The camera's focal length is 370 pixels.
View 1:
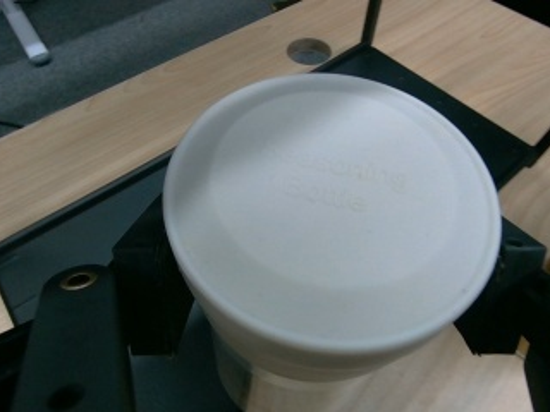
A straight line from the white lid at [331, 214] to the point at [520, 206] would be 12.2 inches long.
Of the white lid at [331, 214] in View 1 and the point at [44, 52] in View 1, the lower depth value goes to the white lid at [331, 214] in View 1.
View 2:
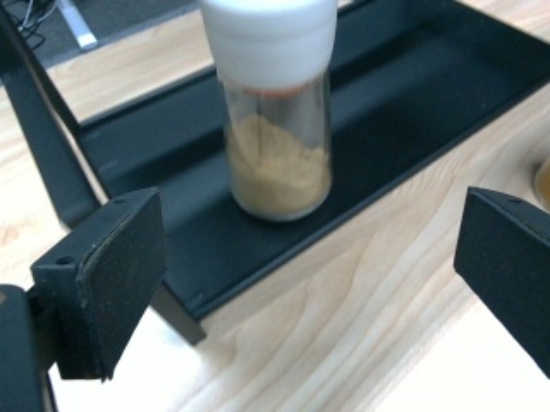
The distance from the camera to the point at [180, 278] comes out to 8.7 inches.
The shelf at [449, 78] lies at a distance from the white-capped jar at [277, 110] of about 8.6 inches.
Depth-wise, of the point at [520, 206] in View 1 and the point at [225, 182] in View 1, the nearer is the point at [225, 182] in View 1.
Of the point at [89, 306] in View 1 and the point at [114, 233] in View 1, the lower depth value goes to the point at [89, 306] in View 1.
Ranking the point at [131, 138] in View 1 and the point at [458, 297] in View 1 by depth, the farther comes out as the point at [131, 138] in View 1.
